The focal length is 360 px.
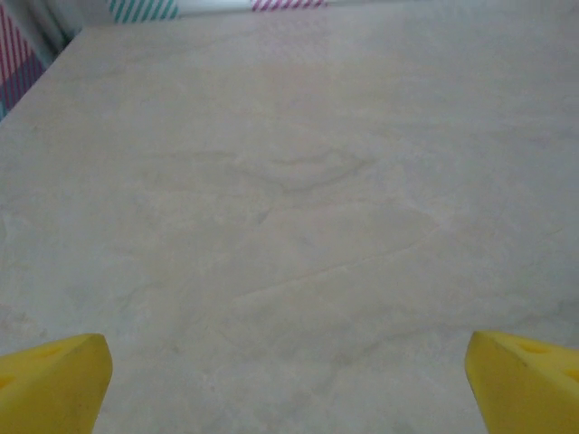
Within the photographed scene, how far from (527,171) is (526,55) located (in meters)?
0.136

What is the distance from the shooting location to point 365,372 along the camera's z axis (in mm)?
160

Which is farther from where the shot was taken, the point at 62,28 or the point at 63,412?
the point at 62,28

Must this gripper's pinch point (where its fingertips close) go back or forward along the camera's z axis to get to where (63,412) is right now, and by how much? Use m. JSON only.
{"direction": "back", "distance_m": 0.017}

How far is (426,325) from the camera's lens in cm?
16.9

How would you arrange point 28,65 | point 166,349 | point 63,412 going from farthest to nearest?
point 28,65 → point 166,349 → point 63,412

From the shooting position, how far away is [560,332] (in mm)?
160

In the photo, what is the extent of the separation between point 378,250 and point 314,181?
0.064m

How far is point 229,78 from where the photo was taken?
0.320 meters

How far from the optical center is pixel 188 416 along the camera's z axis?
0.515 ft

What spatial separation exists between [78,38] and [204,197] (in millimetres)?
322

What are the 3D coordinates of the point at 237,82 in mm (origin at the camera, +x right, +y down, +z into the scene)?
(-42, -120, 313)

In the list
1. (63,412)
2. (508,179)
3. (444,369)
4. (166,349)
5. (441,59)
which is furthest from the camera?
(441,59)

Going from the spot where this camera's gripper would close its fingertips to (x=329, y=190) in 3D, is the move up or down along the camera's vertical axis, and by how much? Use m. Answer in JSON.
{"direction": "up", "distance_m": 0.053}

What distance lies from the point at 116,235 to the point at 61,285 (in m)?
0.041

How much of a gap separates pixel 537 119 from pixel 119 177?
0.977ft

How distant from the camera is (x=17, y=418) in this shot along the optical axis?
0.208 ft

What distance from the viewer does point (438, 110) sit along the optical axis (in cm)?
26.0

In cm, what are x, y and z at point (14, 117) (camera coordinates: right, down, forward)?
(-24.8, -9.3, 32.3)

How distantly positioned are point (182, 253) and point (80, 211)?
0.088m

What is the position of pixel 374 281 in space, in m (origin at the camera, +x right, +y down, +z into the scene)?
(0.047, 0.033, 0.186)

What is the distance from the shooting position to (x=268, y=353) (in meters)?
0.170

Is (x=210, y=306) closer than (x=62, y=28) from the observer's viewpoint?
Yes

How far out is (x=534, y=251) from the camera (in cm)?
18.5

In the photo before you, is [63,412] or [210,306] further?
[210,306]

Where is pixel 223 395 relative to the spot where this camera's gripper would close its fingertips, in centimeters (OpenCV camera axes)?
(-2.9, 4.6, 6.8)

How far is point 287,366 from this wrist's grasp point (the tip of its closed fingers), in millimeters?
80
